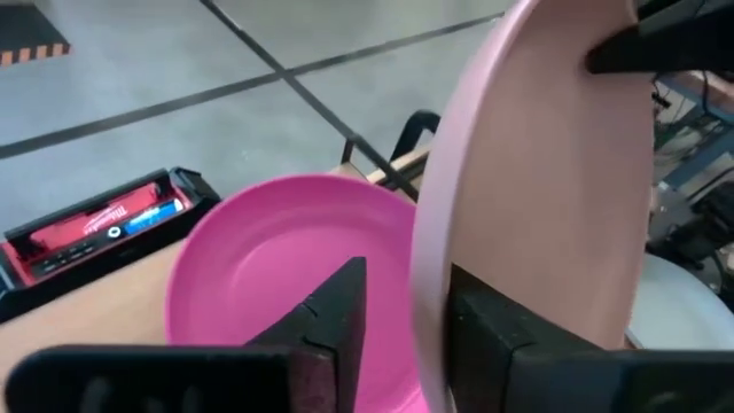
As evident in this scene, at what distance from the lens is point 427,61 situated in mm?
2731

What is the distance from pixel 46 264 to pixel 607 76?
103.5 centimetres

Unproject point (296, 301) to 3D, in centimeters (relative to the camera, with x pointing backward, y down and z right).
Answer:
(-25.1, 6.2, -4.9)

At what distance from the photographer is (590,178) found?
18.8cm

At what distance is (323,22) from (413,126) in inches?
95.65

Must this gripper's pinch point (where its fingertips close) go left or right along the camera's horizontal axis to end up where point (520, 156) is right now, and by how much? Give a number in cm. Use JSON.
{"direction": "right", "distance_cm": 4.9}

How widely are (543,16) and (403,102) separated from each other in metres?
2.265

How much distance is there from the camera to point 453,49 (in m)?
2.967

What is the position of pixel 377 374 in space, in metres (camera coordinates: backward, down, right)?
(-0.235, 0.104, 0.005)

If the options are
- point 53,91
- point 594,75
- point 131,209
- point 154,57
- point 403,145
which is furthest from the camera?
point 154,57

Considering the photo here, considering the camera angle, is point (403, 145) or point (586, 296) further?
point (403, 145)

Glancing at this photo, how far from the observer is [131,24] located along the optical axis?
6.760 ft

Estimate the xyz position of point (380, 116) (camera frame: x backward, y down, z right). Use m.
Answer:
(-2.161, -0.543, 0.063)

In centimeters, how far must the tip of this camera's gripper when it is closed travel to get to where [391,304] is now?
16.5

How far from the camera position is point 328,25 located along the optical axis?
8.786 feet

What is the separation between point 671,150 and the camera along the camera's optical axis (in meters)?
2.426

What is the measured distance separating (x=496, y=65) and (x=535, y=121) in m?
0.071

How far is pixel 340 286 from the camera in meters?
0.083

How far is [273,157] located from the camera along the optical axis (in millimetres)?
1715

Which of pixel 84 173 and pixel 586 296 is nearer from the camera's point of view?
pixel 586 296

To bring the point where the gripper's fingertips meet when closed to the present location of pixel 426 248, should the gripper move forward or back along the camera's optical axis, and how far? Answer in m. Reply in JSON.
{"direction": "back", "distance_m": 0.025}

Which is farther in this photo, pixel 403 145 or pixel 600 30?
pixel 403 145

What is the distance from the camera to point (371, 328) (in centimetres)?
25.1

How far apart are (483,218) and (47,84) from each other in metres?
2.179

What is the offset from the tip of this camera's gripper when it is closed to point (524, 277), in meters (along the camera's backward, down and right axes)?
(-0.048, 0.009, 0.056)

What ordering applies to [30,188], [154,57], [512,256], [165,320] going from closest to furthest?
[512,256]
[165,320]
[30,188]
[154,57]

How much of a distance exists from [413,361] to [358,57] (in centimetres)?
252.8
